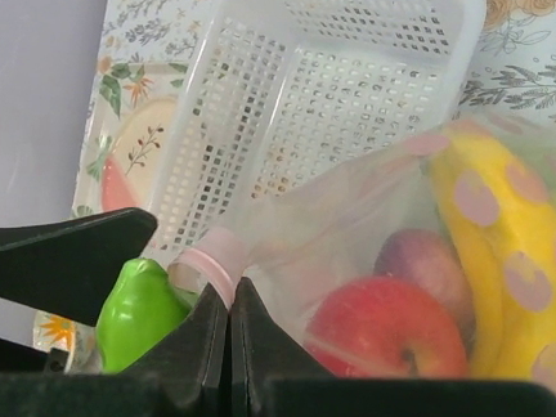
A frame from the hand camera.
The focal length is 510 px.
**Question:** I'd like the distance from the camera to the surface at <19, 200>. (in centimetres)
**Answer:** around 77.2 centimetres

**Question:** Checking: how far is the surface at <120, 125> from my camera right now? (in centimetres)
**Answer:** around 72.5 centimetres

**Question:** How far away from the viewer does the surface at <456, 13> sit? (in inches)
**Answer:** around 14.4 inches

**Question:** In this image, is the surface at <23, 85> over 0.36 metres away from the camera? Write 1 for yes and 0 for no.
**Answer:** 1

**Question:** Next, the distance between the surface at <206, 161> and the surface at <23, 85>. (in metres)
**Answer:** around 0.415 metres

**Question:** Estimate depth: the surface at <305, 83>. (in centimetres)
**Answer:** around 53.8 centimetres

